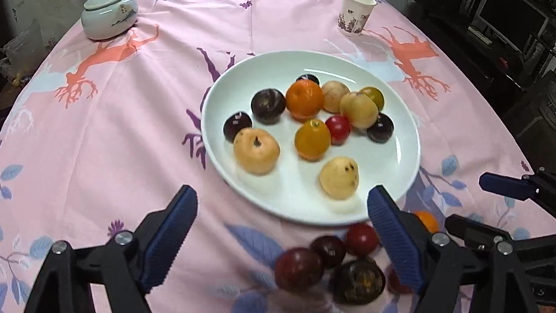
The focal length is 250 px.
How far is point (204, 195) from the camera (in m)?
0.231
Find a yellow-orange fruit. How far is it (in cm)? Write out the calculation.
Pixel: (312, 139)
Opposite edges: (301, 158), (323, 122)
Size in pixels = √((323 - 301)² + (158 - 122)²) = 42 px
Real size ≈ 4.4 cm
Depth = focal length · real size / size in pixels = 250 · 4.4 / 42 = 26.2 cm
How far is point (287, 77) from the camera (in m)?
0.352
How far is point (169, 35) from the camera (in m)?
0.414
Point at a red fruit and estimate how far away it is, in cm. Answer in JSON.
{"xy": [361, 238], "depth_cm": 19.6}
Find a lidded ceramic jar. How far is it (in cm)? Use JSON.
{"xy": [109, 14], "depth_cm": 38.3}
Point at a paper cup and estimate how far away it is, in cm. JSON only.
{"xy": [356, 12], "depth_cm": 44.5}
